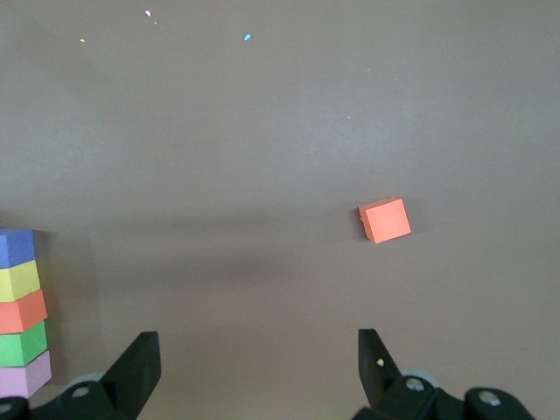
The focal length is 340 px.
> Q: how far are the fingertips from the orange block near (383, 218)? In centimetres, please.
43.2
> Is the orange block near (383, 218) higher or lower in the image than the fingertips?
higher
